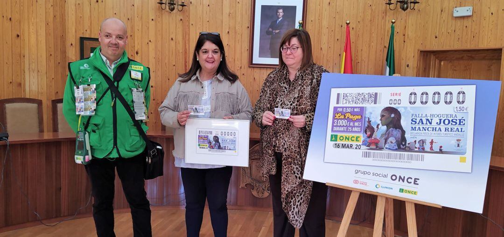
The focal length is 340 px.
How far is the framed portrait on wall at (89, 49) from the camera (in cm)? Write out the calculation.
Endpoints: (81, 36), (81, 59)
True size ≈ 29.7 cm
Size in pixels = 59 − 36 = 23 px
Distance from the camera = focal length × true size ÷ size in pixels = 340 × 29.7 ÷ 23 = 439.0 cm
